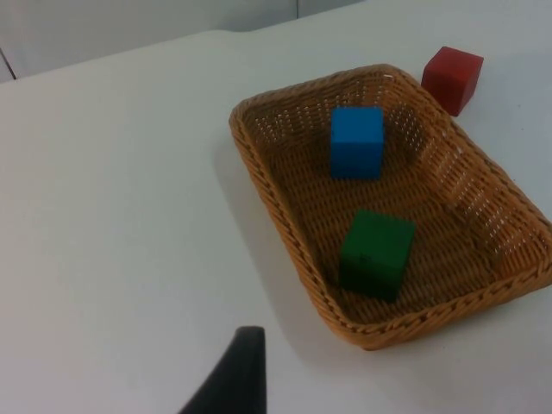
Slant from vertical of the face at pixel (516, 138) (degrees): 90 deg
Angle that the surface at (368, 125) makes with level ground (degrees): 1 deg
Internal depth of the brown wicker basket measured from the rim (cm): 6 centimeters
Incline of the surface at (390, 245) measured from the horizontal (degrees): 1 deg
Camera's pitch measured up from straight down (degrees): 42 deg
